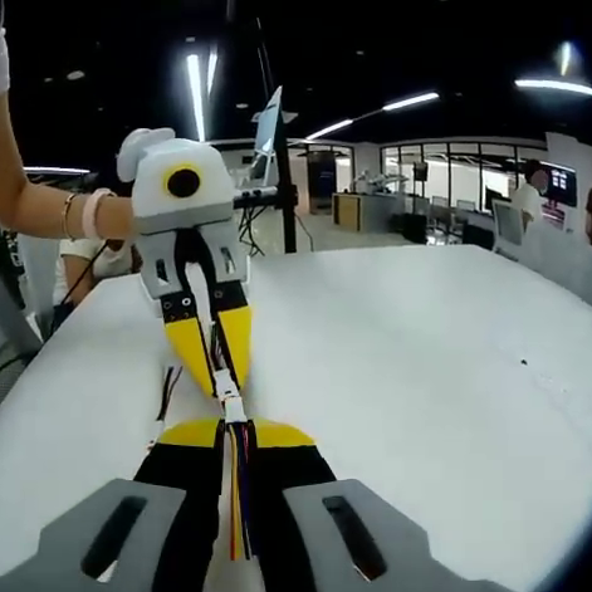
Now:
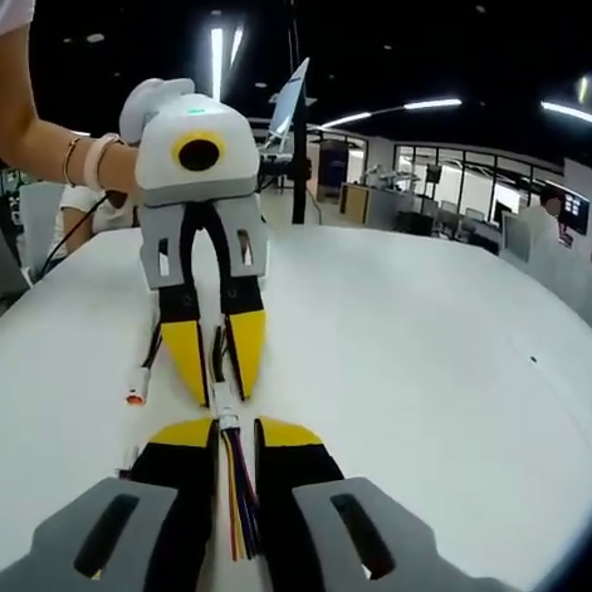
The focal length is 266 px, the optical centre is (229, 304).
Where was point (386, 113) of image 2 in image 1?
[367, 118]
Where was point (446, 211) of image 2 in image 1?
[438, 206]
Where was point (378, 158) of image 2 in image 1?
[365, 164]
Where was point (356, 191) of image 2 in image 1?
[347, 200]
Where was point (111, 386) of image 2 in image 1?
[133, 436]
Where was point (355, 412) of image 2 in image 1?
[338, 441]
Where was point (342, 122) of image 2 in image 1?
[326, 132]
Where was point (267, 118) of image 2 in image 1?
[251, 138]
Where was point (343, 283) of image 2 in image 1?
[332, 315]
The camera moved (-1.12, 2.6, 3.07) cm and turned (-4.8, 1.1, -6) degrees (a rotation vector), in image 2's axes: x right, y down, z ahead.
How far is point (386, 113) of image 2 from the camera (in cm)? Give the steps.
In image 1: (367, 118)
Lens distortion: too large to triangulate
Estimated depth ≈ 394.0 cm
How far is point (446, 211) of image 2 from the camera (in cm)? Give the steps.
In image 1: (438, 206)
Lens distortion: too large to triangulate
Estimated depth ≈ 384.4 cm
